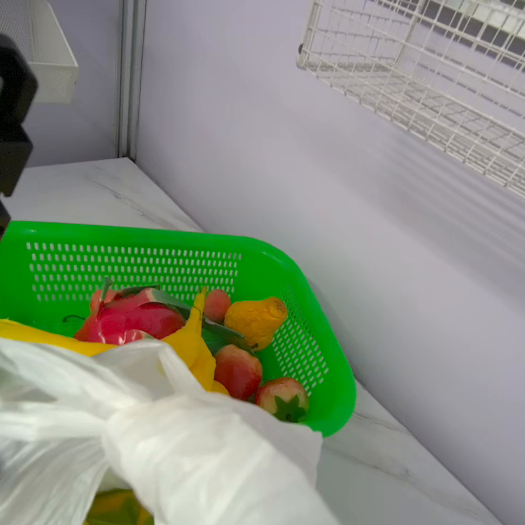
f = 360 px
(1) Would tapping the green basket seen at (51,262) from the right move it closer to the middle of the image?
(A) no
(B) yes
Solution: (A) no
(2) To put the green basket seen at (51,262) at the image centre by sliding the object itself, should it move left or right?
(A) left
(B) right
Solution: (B) right
